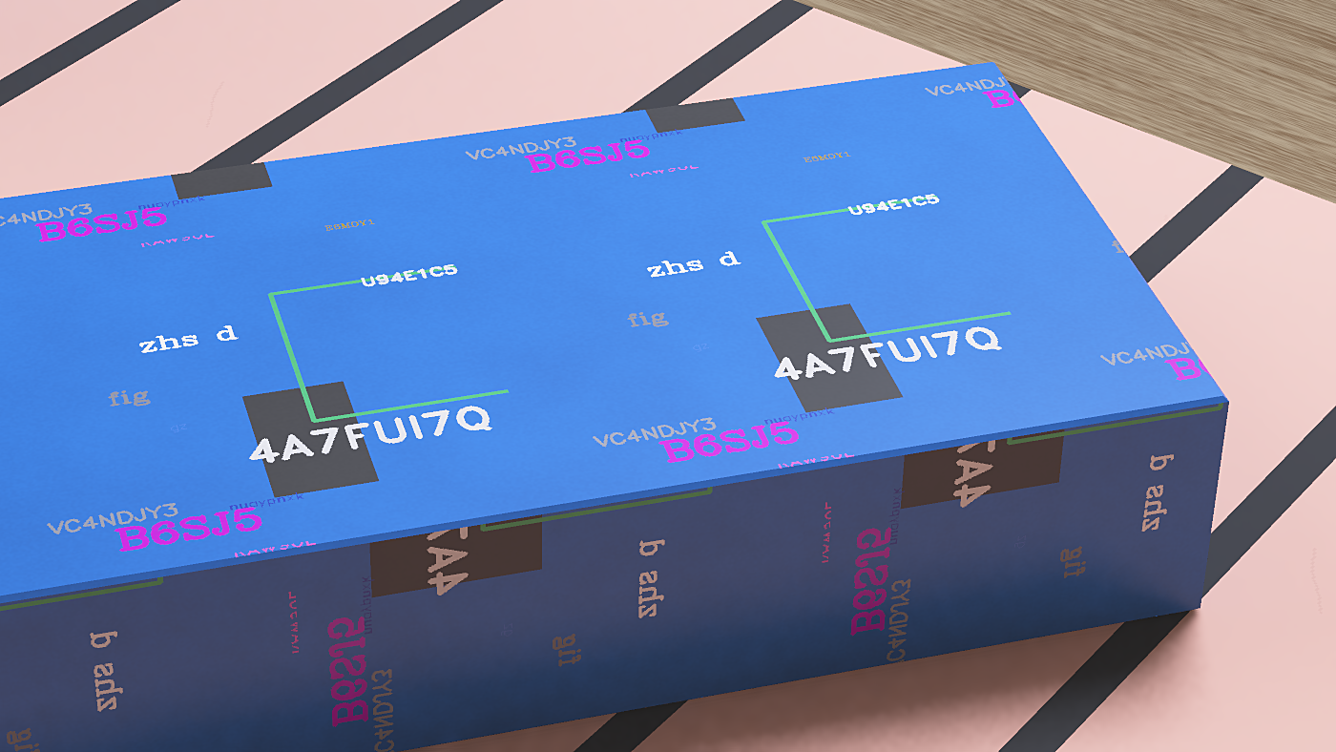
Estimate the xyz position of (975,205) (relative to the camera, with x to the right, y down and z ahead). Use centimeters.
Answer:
(5.4, -3.0, 61.9)

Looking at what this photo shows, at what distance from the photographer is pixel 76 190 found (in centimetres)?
61.8

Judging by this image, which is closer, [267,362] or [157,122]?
[267,362]

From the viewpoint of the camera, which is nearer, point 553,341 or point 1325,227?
point 553,341

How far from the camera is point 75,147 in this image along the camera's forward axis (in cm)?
71.3

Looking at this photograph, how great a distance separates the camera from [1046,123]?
72.7 cm

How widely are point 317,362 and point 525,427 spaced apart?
3.8 centimetres

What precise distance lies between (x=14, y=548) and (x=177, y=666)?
1.22 inches

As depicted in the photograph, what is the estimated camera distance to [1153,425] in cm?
57.4

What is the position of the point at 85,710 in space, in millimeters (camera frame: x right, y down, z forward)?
(-90, 51, 545)

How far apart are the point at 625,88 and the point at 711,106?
0.305ft

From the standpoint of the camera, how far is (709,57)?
74.5 centimetres

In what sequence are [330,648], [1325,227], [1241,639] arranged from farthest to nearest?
[1325,227], [1241,639], [330,648]

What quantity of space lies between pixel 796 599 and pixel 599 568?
0.036 m

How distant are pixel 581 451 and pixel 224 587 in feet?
0.201

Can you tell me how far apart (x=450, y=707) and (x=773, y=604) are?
0.179 ft

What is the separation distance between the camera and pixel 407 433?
56.3 cm

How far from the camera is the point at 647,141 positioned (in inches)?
24.96

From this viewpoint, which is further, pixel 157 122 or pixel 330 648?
pixel 157 122

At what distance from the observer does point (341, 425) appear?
1.853 ft

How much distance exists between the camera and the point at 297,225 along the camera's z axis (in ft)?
2.002

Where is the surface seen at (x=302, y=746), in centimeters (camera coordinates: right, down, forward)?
(-5.8, 5.9, 56.2)

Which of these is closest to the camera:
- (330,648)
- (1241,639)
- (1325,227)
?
(330,648)
